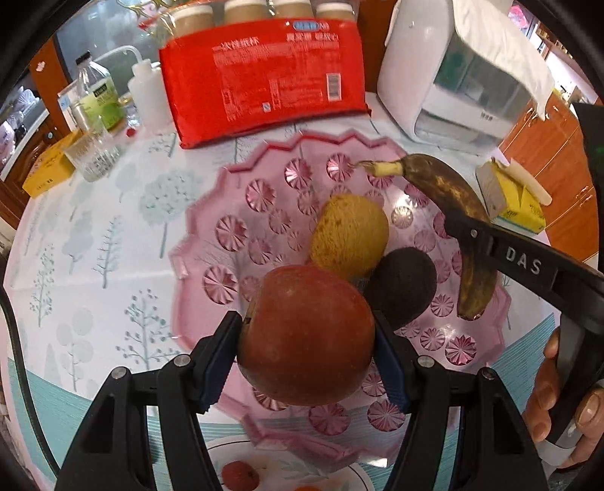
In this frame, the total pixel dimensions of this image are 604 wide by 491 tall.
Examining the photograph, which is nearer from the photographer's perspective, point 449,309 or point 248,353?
point 248,353

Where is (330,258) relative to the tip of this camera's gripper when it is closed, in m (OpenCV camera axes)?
(0.023, -0.033, 0.040)

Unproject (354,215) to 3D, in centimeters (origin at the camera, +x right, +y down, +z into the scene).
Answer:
(3.9, -2.9, 16.3)

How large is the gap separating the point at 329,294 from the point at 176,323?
96mm

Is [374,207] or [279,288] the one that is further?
[374,207]

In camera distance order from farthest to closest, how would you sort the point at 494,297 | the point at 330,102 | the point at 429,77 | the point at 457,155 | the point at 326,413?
the point at 457,155, the point at 330,102, the point at 429,77, the point at 494,297, the point at 326,413

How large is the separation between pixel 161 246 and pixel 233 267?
0.11 m

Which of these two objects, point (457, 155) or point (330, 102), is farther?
point (457, 155)

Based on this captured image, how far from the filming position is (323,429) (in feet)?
0.39

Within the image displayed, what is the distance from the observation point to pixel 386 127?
32.5 centimetres

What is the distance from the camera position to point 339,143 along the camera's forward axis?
8.10 inches

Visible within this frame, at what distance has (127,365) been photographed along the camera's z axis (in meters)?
0.16

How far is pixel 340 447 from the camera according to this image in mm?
105

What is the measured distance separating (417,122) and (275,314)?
355 mm

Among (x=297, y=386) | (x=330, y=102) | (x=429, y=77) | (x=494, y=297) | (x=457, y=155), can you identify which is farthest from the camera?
(x=457, y=155)

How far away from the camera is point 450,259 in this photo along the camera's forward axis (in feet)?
0.65

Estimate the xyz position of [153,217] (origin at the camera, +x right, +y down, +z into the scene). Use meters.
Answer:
(-0.171, -0.045, 0.229)

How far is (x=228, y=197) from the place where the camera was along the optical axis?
0.18 metres

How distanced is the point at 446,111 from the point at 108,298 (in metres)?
0.49

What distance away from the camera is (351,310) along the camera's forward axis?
0.09 metres

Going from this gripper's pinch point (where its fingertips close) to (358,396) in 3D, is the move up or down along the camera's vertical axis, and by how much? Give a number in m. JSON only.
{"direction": "down", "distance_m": 0.070}

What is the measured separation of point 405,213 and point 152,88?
401 mm

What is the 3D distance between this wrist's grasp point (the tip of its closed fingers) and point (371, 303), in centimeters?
6.8

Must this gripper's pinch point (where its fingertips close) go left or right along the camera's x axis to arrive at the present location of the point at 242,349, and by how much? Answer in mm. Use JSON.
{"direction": "left", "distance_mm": 24}

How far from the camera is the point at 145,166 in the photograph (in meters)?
0.26

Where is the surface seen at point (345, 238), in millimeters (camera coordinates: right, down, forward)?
(32, -13, 162)

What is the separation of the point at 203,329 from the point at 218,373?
0.06 m
